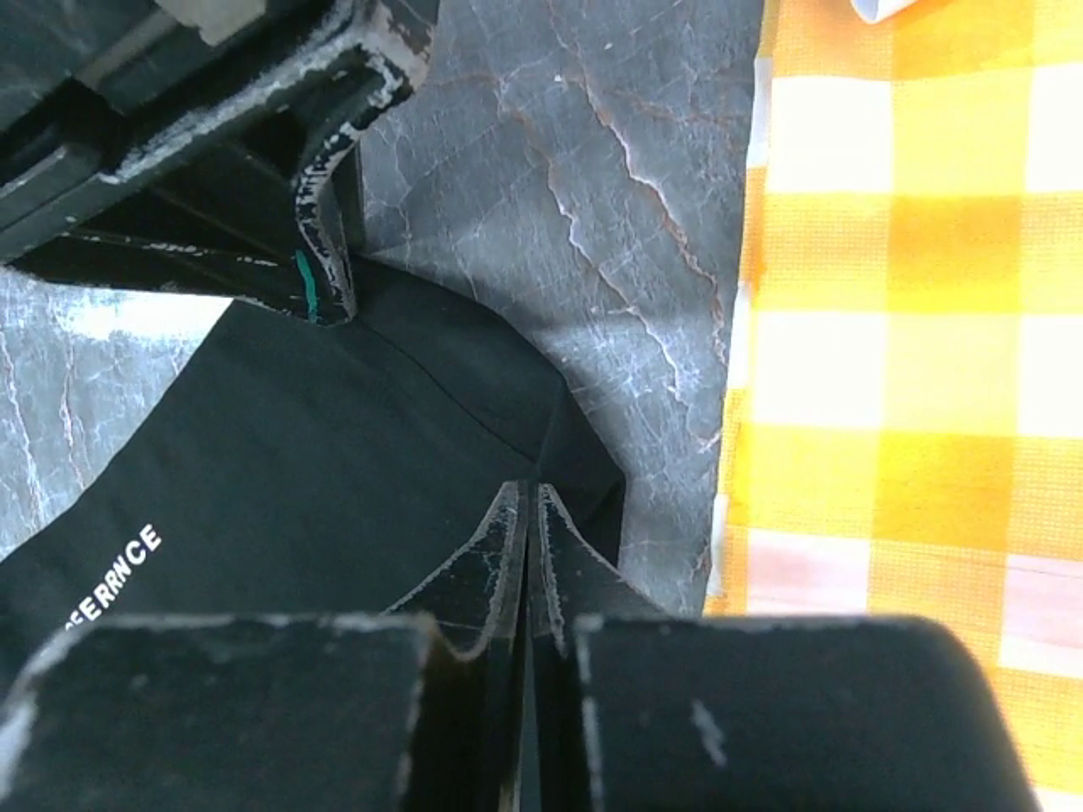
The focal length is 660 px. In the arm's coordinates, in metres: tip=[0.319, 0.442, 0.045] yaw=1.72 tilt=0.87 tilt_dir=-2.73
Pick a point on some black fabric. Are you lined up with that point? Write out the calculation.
Black fabric: pixel (310, 469)
Going straight down, the gripper lands at: (558, 484)
Error right in the image: about -0.081 m
Error up in the image: about 0.001 m
Image right, in the arm's axes = (cos(yaw), sin(yaw)) = (cos(1.72), sin(1.72)) = (-0.149, 0.989)
Image up, in the arm's axes = (-sin(yaw), cos(yaw)) = (-0.989, -0.149)
Move = error right * image right + error up * image up = -0.081 * (-0.149, 0.989) + 0.001 * (-0.989, -0.149) = (0.011, -0.080) m
New position = tip + move = (0.319, 0.442) + (0.011, -0.080) = (0.330, 0.362) m
Distance to move = sqrt(0.011^2 + (-0.080)^2) = 0.081 m
Lined up (within 0.02 m)? 0.081 >= 0.02, so no
